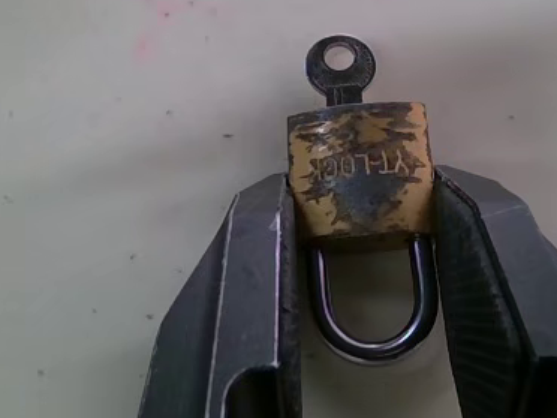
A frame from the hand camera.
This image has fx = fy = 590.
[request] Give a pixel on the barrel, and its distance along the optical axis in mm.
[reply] can't see any barrel
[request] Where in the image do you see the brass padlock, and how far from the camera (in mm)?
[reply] (361, 171), 93mm
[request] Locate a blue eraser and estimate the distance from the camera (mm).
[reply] not in frame
